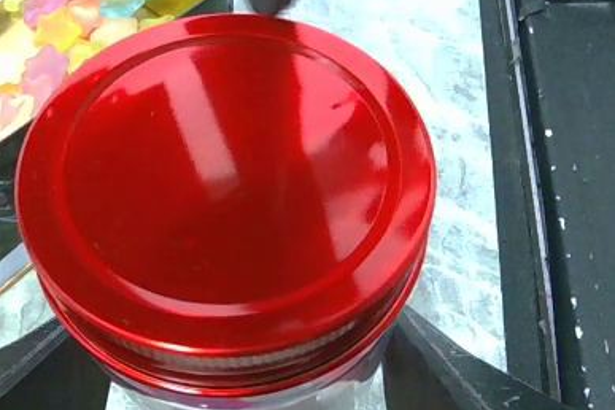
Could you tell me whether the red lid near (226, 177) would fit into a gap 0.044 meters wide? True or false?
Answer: false
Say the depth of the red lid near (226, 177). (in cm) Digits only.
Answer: 9.0
